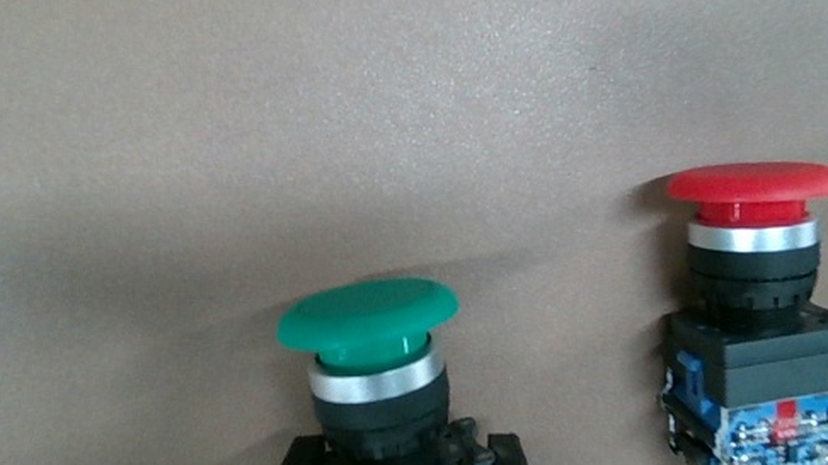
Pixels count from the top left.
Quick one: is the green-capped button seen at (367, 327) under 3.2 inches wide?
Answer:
Yes.
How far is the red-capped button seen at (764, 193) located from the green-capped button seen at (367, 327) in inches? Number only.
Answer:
3.5
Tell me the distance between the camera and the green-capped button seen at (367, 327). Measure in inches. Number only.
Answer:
5.0
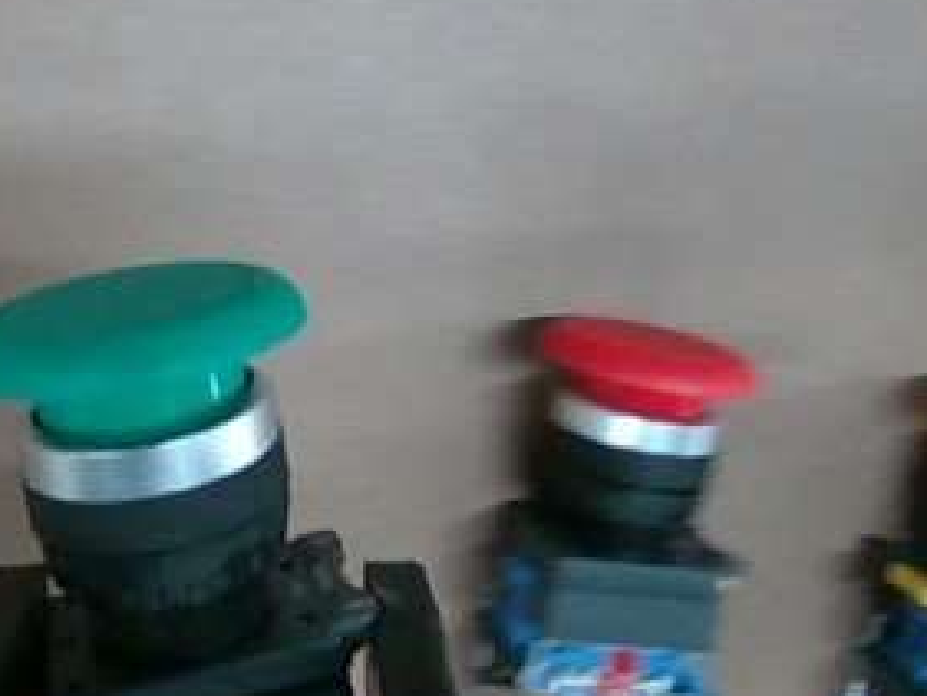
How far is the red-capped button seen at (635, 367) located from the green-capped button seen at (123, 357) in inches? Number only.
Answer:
4.6
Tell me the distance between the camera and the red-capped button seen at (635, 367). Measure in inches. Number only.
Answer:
8.5
